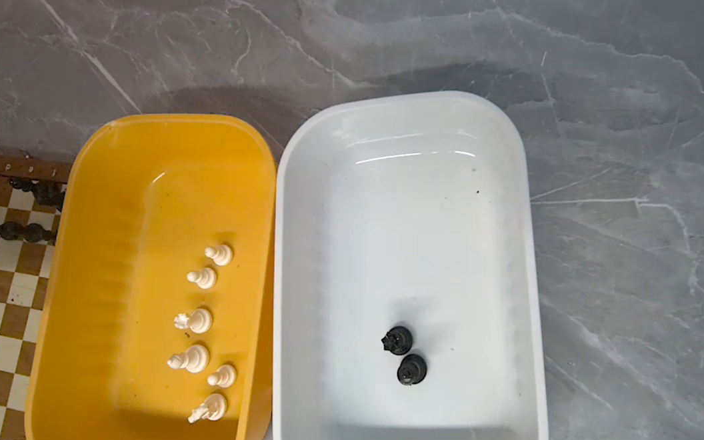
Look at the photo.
Report the depth value at pixel [583, 351]. Measure in metres.
=> 0.294
Report the depth value at pixel [19, 239]. Measure in metres.
=> 0.428
Report the depth value at pixel [415, 410]. Measure in metres.
=> 0.317
Report the depth value at pixel [675, 219]. Measure in metres.
=> 0.293
Report the depth value at pixel [407, 326]. Measure in metres.
=> 0.331
Report the depth value at pixel [533, 333]. Measure in metres.
=> 0.246
What's the z-distance of pixel [109, 369] from the camera? Measure in metres.
=> 0.383
